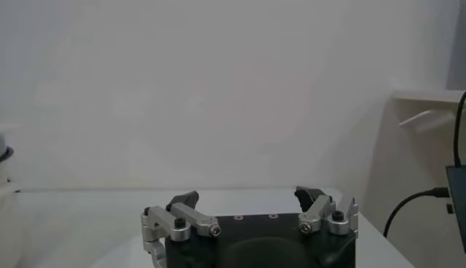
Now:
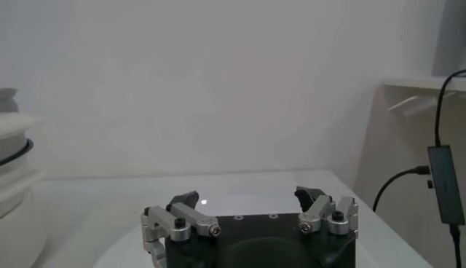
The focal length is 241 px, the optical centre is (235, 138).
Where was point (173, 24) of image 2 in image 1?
[172, 32]
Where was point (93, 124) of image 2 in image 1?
[87, 133]
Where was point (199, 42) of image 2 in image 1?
[199, 51]
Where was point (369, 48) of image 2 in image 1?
[378, 59]
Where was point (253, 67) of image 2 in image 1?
[254, 77]
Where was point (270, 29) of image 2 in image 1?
[272, 38]
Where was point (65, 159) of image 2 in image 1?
[57, 168]
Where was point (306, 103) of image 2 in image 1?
[310, 116]
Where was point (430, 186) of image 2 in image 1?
[450, 211]
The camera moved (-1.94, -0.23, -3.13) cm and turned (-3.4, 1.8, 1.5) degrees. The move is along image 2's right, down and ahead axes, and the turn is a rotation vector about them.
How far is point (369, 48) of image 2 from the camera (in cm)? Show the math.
Match in image 1: (378, 59)
Lens distortion: small
Without the rotation = (378, 59) rotated by (3.4, -1.8, -1.5) degrees = (369, 41)
Shift in y = 41 - 48 = -7 px, too small to triangulate
Estimated depth: about 51.0 cm
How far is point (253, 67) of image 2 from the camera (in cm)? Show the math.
Match in image 1: (254, 77)
Lens distortion: small
Without the rotation = (254, 77) rotated by (3.4, -1.8, -1.5) degrees = (245, 61)
Shift in x = 245 - 253 = -8 px, too small to triangulate
Estimated depth: about 51.9 cm
